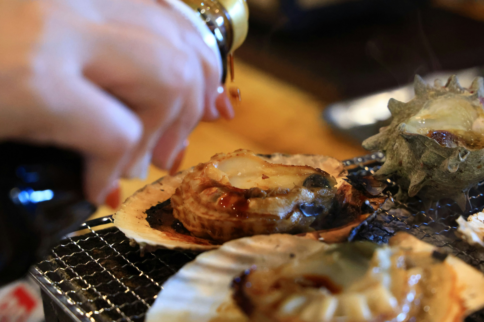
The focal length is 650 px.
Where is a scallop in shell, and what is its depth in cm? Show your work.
Location: (172, 234)
Edge pixels: (116, 225), (343, 176)
Size in pixels = sqrt((343 - 116)^2 + (225 - 176)^2) = 232 px
True size ≈ 10.5 cm
Distance = focal length * true size / size in pixels = 650 * 10.5 / 232 = 29.4 cm
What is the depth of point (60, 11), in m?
0.194
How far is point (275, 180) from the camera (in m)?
0.288
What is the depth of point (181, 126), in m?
0.215
